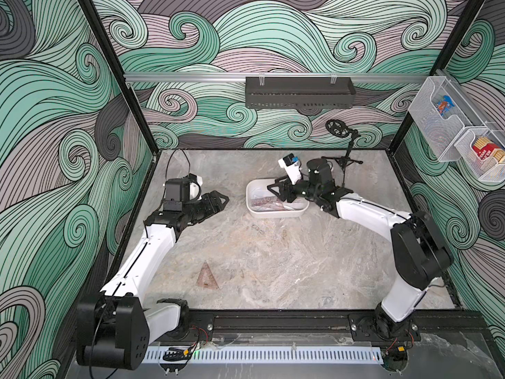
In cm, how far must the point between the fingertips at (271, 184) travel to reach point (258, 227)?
20.3
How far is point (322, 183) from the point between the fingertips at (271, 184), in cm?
21.8
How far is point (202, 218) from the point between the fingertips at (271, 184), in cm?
26.3
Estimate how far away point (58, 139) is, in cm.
69.2
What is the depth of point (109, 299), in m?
0.414
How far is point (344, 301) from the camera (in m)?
0.800
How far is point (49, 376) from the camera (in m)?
0.658
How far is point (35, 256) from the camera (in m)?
0.618
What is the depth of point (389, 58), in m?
0.935
